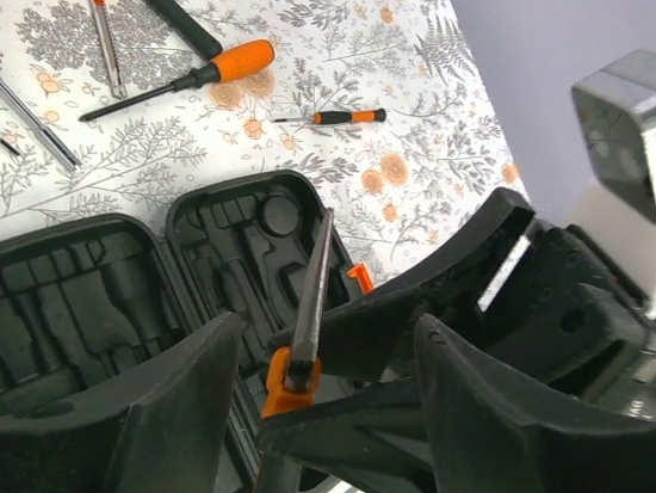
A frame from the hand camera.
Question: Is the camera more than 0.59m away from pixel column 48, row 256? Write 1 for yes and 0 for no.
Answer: 0

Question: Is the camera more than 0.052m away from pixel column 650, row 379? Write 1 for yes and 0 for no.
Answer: 1

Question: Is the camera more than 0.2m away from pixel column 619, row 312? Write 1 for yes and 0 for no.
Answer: 0

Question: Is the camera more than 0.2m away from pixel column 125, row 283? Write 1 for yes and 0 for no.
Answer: 1

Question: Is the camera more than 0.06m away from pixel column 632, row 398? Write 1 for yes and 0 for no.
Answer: 1

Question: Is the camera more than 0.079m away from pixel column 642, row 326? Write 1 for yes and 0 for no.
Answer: 1

